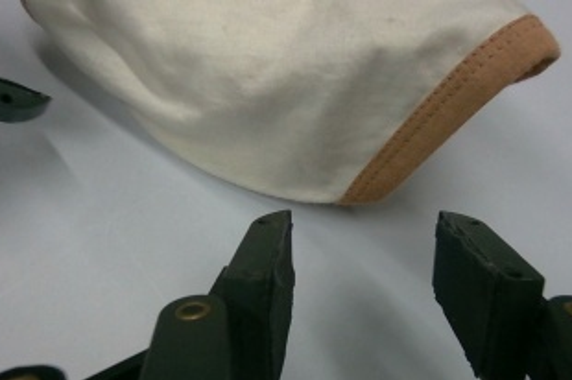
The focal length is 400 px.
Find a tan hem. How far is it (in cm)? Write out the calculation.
Location: (443, 102)
Opposite edges: (349, 187), (546, 29)
Size in the image = √((546 - 349)² + (187 - 29)²) = 253 px
Actual size ≈ 6.4 cm
Distance = focal length · actual size / size in the image = 400 · 6.4 / 253 = 10.1 cm
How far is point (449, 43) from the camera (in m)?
0.09
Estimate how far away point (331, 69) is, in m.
0.10
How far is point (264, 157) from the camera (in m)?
0.13
